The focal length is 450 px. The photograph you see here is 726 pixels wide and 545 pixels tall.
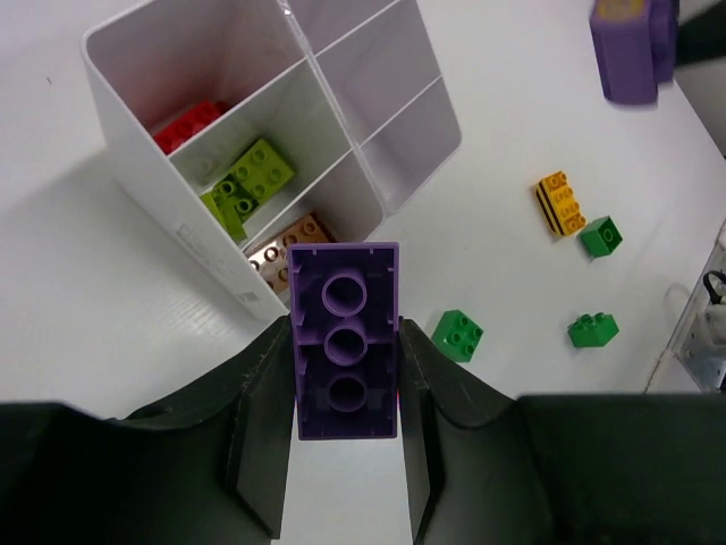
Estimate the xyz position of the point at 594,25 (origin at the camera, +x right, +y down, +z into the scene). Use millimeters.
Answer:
(82, -89, 158)

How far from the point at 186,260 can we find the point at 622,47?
0.858ft

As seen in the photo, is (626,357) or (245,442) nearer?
(245,442)

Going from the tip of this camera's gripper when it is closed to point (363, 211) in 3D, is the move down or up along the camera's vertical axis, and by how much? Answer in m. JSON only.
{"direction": "up", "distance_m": 0.059}

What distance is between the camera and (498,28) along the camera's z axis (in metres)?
0.476

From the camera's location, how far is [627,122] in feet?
1.816

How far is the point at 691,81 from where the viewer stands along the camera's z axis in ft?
2.146

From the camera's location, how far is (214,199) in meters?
0.294

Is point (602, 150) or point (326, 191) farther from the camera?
point (602, 150)

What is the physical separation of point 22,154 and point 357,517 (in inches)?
12.59

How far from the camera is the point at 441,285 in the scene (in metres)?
0.383

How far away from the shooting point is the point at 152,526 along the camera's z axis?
0.171ft

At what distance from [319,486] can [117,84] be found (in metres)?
0.270

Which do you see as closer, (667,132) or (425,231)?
(425,231)

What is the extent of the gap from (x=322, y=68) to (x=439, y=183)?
0.539 ft

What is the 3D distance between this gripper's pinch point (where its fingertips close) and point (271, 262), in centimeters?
15.8

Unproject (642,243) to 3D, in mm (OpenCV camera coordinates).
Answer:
(326, -35, 522)

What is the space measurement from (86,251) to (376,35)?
9.18 inches

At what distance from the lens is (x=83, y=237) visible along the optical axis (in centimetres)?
27.0

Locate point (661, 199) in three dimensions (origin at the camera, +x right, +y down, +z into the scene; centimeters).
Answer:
(37.3, -9.3, 55.7)

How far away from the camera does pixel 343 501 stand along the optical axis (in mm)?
312

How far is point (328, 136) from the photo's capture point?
0.268m

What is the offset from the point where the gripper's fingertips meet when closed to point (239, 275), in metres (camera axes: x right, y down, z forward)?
(-0.065, -0.017, 0.101)

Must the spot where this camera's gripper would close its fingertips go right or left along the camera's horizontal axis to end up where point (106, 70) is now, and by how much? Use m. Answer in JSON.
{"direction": "left", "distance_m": 0.108}

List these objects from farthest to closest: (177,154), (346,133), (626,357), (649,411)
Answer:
1. (626,357)
2. (346,133)
3. (177,154)
4. (649,411)

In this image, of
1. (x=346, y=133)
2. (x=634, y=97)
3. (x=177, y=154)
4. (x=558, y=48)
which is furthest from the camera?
(x=558, y=48)

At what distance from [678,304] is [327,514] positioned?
48.3 centimetres
